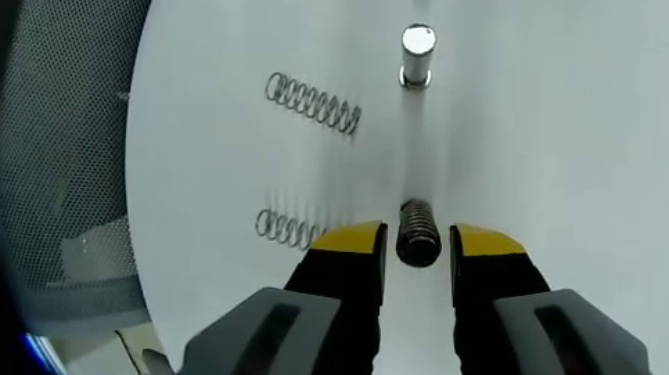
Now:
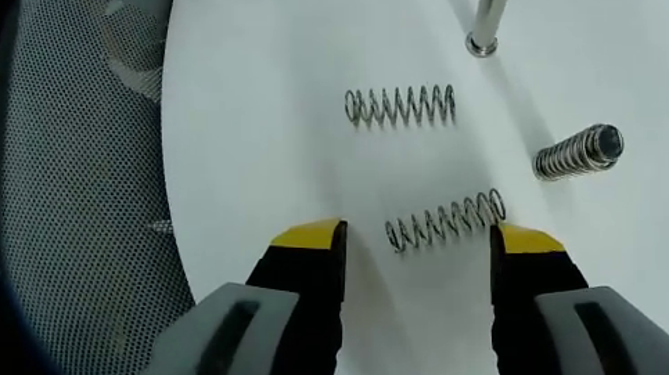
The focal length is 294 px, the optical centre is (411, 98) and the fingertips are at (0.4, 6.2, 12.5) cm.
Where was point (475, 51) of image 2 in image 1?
[404, 82]
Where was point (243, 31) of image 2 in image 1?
out of view
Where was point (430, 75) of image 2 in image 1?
[352, 87]
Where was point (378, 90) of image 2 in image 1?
[299, 84]
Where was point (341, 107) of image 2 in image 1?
[268, 84]
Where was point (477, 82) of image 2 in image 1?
[392, 110]
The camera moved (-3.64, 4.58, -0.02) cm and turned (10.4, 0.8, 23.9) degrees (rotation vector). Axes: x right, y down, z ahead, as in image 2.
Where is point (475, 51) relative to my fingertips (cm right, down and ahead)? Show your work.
Same point in image 1: (404, 82)
Lens distortion: small
Corrected for the turn = (404, 82) rotated by (-10.4, -0.8, -23.9) degrees = (405, 139)
Disparity in y = 139 - 51 = 88 px
Pixels from centre = 139 - 98 = 41 px
Depth = (focal length × move down - pixels from centre × move ahead) / disparity = (294 × 4.58 - 41 × (-0.02)) / 88 = (1346.52 - (-0.82)) / 88 = 1347.34 / 88 = 15.3 cm
Right of the camera = (x - centre x) × depth / focal length = (475 - 411) × 15.3 / 294 = 3.3 cm
Down from the camera = (y - centre y) × depth / focal length = (51 - 98) × 15.3 / 294 = -2.4 cm
Offset = (right, down, depth) - fingertips = (3.3, -2.4, 15.3) - (0.4, 6.2, 12.5) = (2.9, -8.6, 2.8) cm
Between the fingers? no
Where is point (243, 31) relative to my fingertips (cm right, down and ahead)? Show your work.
Same point in image 1: out of view, so can't triangulate
Depth by eye ≈ 17.2 cm
Right of the camera ≈ -11.4 cm
Down from the camera ≈ -4.6 cm
Offset = (right, down, depth) - fingertips = (-11.4, -4.6, 17.2) - (0.4, 6.2, 12.5) = (-11.8, -10.8, 4.7) cm
Between the fingers? no
